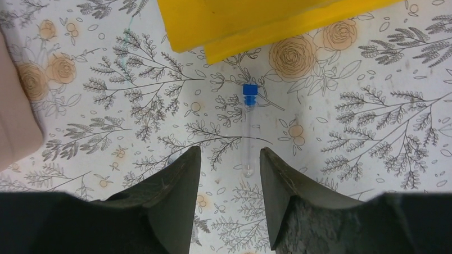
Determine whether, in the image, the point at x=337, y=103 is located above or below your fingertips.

In the image, the point at x=337, y=103 is above the fingertips.

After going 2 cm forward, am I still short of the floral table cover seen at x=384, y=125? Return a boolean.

true

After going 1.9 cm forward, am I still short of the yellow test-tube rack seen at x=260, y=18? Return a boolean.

true

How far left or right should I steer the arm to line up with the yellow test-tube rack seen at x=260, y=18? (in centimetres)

The off-center distance of the yellow test-tube rack seen at x=260, y=18 from the gripper centerline is 1.6 cm to the right.

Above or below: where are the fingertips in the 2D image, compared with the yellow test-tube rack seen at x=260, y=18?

In the 2D image, the fingertips are below the yellow test-tube rack seen at x=260, y=18.

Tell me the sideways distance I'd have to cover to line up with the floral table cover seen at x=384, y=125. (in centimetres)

For the fingers to line up with the floral table cover seen at x=384, y=125, the hand should shift 13.2 cm to the right.

